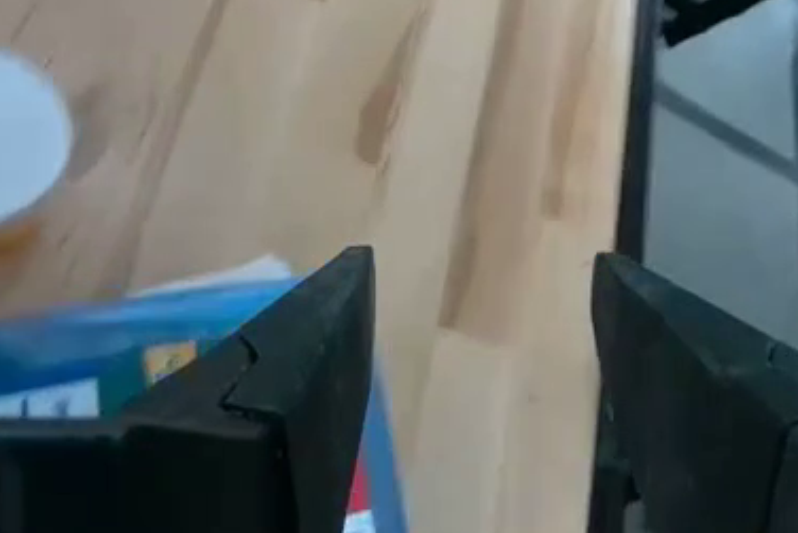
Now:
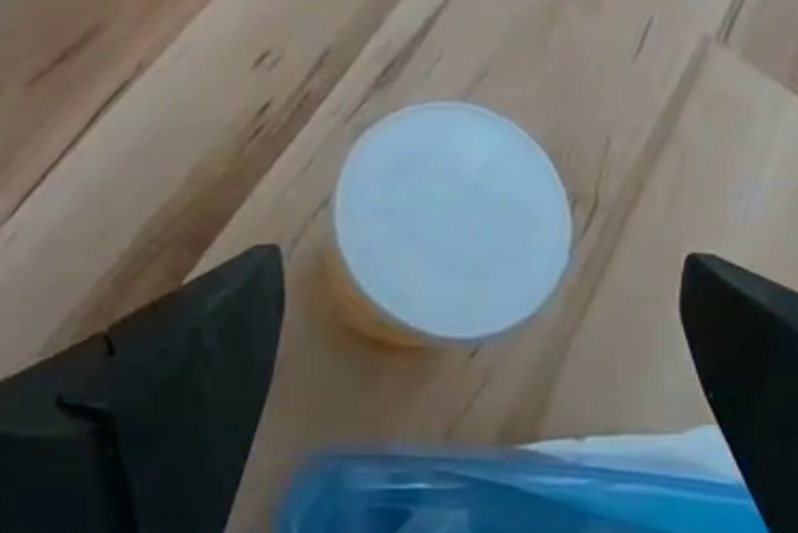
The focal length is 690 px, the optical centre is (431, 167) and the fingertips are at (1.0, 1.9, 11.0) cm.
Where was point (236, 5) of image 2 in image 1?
out of view
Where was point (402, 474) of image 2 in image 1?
[0, 335]
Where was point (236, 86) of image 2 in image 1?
out of view
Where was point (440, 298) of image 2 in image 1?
out of view
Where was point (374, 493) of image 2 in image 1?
out of view
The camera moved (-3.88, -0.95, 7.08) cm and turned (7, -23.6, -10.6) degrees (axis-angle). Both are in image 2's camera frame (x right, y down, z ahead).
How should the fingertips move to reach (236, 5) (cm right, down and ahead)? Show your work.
Same point in image 1: out of view, so can't triangulate
Depth ~ 20.2 cm
Right of the camera = (x - centre x) * depth / focal length = (236 - 431) * 20.2 / 690 = -5.7 cm
Down from the camera = (y - centre y) * depth / focal length = (5 - 167) * 20.2 / 690 = -4.7 cm
From the fingertips = (right, down, depth) - fingertips = (-5.7, -4.7, 20.2) - (1.0, 1.9, 11.0) = (-6.7, -6.6, 9.2) cm
Is that point where the fingertips would close? no
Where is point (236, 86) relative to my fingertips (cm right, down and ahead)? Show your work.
Same point in image 1: out of view, so can't triangulate
Depth ~ 19.4 cm
Right of the camera = (x - centre x) * depth / focal length = (236 - 431) * 19.4 / 690 = -5.5 cm
Down from the camera = (y - centre y) * depth / focal length = (86 - 167) * 19.4 / 690 = -2.3 cm
From the fingertips = (right, down, depth) - fingertips = (-5.5, -2.3, 19.4) - (1.0, 1.9, 11.0) = (-6.5, -4.2, 8.4) cm
Is that point where the fingertips would close? no
